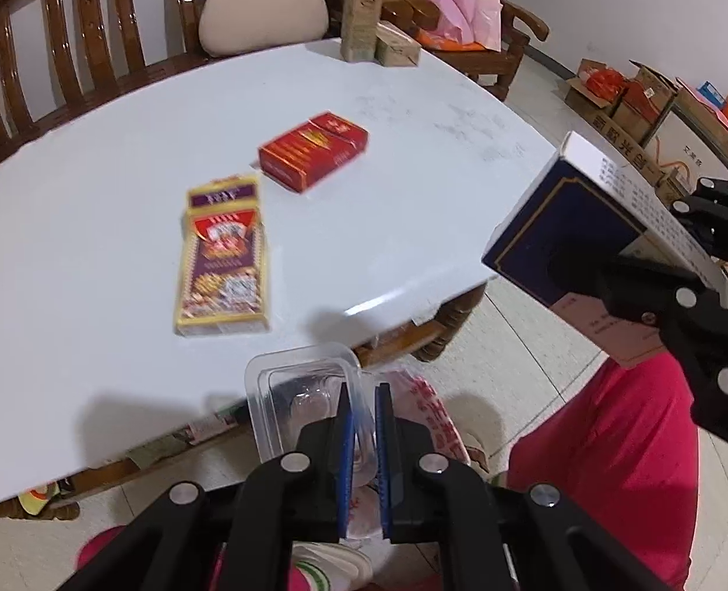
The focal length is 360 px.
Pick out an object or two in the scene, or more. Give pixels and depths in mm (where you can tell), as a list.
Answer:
- purple-and-yellow card box (222, 256): 225 mm
- clear plastic blister tray (298, 401)
- white round table (76, 237): 244 mm
- red cigarette pack (312, 150): 284 mm
- printed plastic bag (440, 418): 508 mm

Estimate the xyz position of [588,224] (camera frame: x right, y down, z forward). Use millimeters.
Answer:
(67, -22, 90)

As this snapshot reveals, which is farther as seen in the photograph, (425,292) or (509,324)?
(509,324)

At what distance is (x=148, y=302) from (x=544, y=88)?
232.7cm

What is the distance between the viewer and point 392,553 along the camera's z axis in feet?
1.841

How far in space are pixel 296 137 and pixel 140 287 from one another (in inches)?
7.19

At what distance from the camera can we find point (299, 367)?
134 millimetres

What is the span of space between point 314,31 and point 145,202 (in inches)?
38.35

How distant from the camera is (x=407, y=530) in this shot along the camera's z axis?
0.214 feet

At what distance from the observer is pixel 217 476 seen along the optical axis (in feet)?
1.968

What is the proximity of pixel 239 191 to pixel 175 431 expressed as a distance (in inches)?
6.43

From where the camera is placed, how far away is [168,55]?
3.029 feet

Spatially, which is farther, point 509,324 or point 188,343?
point 509,324

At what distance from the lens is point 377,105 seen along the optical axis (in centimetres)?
37.1

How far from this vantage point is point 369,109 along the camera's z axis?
365mm

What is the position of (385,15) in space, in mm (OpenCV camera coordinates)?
(54, -705, 698)

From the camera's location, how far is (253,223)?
234mm

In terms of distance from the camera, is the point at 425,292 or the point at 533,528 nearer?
the point at 533,528
